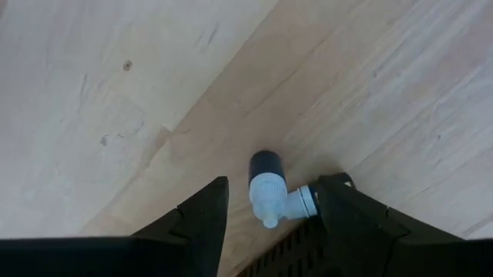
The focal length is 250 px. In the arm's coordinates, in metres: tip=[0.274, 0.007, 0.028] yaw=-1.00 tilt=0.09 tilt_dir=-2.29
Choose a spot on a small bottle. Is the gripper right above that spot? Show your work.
Small bottle: at (266, 185)
Going straight down, the gripper lands at: (271, 184)
Error right in the image ≈ -0.001 m
Error up in the image ≈ 0.000 m
Image right, in the arm's axes = (cos(yaw), sin(yaw)) = (cos(-1.00), sin(-1.00)) = (0.540, -0.841)
Image up, in the arm's axes = (-sin(yaw), cos(yaw)) = (0.841, 0.540)
Move = error right · image right + error up · image up = -0.001 · (0.540, -0.841) + 0.000 · (0.841, 0.540) = (-0.001, 0.001) m
Goal = tip + move = (0.274, 0.007) + (-0.001, 0.001) = (0.273, 0.008) m
Distance to move = √((-0.001)² + 0.001²) = 0.001 m
Lined up (within 0.02 m)? 0.001 < 0.02, so yes
